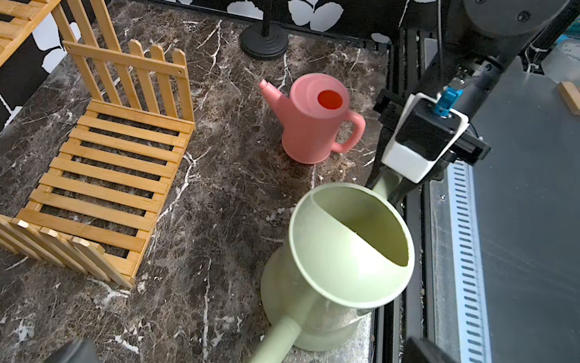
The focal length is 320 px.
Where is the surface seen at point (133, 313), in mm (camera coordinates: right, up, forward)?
(-222, -174, 429)

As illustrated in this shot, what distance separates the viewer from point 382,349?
1.508 feet

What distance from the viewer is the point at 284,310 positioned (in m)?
0.351

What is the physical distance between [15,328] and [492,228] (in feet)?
2.413

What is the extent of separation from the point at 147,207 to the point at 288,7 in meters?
0.612

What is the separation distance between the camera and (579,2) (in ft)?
0.868

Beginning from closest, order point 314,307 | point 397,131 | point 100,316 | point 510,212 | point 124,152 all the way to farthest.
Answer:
1. point 397,131
2. point 314,307
3. point 100,316
4. point 124,152
5. point 510,212

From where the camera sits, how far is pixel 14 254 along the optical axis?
1.431 ft

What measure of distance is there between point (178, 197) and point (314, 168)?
9.69 inches

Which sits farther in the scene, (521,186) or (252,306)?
(521,186)

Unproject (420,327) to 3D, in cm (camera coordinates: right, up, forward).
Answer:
(17.8, -19.0, 48.3)

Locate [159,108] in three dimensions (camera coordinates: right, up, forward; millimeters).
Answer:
(-266, 138, 608)

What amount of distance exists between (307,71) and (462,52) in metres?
0.464

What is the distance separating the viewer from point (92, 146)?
53.5 cm

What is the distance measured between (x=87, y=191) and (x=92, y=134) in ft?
0.361

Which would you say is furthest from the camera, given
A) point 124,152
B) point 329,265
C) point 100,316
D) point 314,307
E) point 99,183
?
point 124,152

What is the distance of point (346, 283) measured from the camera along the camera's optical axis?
27.2 cm

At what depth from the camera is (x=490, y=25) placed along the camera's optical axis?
0.216 m

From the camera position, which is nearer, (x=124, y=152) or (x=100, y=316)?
(x=100, y=316)

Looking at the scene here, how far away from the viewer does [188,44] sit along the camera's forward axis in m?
0.707

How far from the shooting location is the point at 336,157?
60.7 centimetres

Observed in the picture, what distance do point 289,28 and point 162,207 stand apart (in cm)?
54.8

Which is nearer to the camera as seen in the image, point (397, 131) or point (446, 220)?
point (397, 131)
